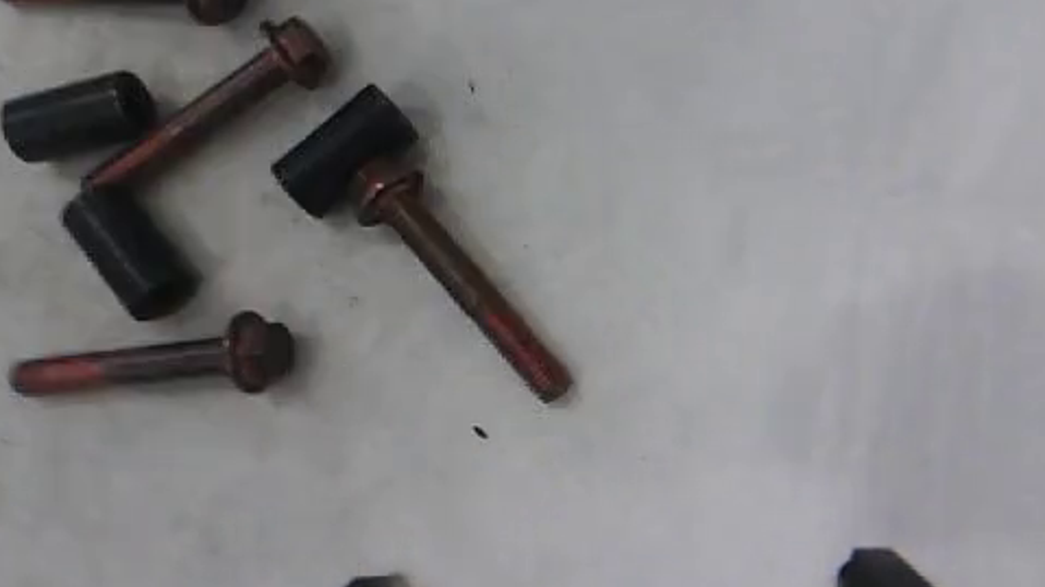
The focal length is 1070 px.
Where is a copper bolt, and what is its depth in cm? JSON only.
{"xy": [387, 186], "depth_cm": 26.2}
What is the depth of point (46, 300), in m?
0.283
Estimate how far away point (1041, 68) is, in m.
0.255
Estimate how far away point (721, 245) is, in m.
0.260
